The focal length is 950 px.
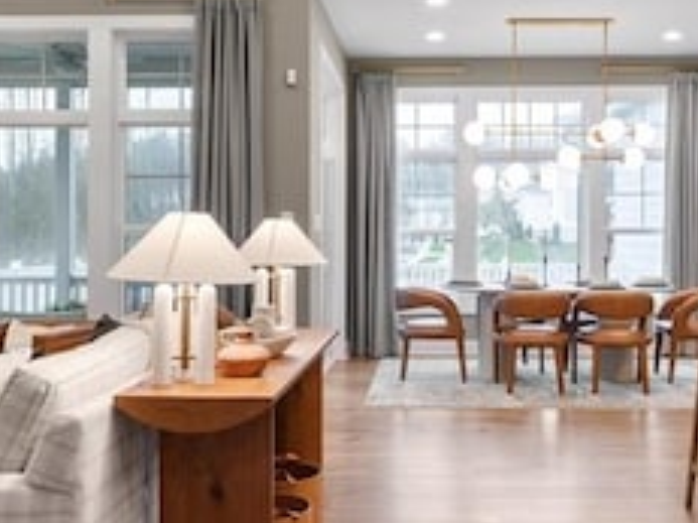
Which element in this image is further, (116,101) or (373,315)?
(373,315)

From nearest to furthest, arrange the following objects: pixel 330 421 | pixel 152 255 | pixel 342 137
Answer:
pixel 152 255 < pixel 330 421 < pixel 342 137

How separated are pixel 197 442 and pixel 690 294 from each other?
5.16m

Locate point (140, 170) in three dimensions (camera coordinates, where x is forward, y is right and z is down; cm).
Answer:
(660, -142, -63)

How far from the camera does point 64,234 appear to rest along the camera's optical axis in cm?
671

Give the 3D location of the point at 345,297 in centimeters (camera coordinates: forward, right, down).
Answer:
(894, -1, 33)

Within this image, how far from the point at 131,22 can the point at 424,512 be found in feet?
13.0

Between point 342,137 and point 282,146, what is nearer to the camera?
point 282,146

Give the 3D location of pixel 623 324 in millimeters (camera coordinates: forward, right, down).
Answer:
(7002, 2075, 472)

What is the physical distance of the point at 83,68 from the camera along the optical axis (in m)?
6.60

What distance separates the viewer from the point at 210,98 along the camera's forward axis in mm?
6226

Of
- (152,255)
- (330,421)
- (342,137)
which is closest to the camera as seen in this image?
(152,255)

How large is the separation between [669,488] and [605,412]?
1819 millimetres

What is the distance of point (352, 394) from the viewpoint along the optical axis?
22.6 ft

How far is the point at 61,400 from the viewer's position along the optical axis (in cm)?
255

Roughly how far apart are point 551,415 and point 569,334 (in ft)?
3.86

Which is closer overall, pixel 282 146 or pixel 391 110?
pixel 282 146

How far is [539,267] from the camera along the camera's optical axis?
9410mm

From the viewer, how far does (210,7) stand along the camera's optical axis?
622cm

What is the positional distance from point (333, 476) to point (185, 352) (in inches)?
75.5

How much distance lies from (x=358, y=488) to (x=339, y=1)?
396 centimetres

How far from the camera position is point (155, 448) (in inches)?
121

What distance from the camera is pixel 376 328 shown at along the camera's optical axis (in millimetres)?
9010
